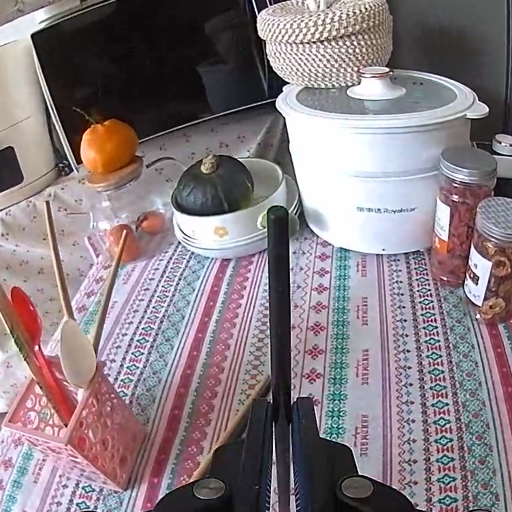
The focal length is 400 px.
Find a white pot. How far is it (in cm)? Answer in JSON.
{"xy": [366, 147], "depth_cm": 35.8}
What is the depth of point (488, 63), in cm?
46.4
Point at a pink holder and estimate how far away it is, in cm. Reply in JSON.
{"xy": [105, 433], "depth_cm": 28.8}
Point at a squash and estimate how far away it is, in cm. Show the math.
Pixel: (214, 185)
Edge pixels: (176, 185), (253, 185)
Apparent span = 253 - 176 = 77 px
Physical span ≈ 9.6 cm
Distance from the camera = focal length × physical span / apparent span = 400 × 9.6 / 77 = 49.9 cm
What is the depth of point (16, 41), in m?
0.457
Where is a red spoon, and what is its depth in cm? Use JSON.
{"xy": [25, 309], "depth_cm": 27.4}
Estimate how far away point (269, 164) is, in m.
0.520
